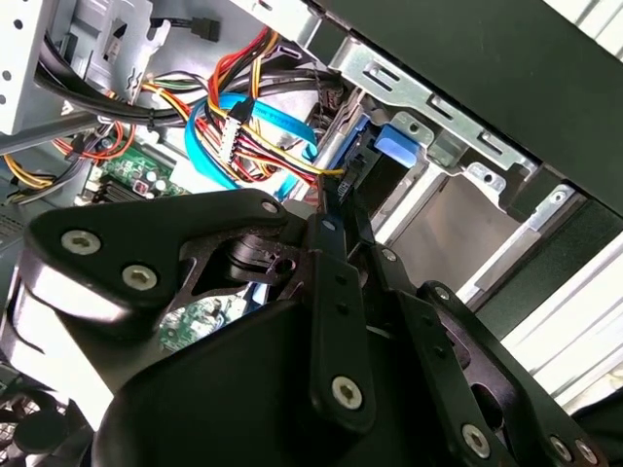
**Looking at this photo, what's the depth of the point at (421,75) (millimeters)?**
Roughly 122 millimeters.

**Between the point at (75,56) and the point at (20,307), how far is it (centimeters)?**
Roughly 28.0 centimeters.

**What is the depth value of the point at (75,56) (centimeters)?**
Roughly 28.1 centimeters.

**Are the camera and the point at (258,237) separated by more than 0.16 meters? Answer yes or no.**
No.

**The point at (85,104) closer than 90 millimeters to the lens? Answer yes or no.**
No.

